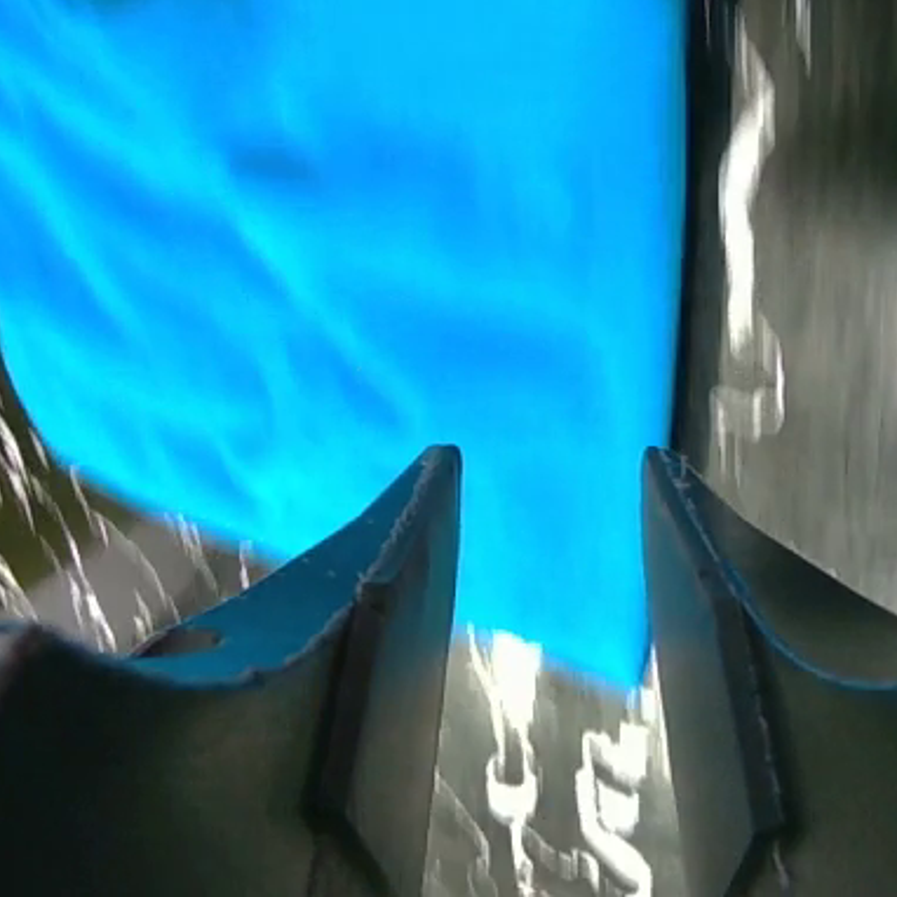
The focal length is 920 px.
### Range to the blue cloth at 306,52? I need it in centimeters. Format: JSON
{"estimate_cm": 19.5}

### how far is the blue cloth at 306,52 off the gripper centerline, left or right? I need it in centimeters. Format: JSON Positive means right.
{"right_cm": -5.2}

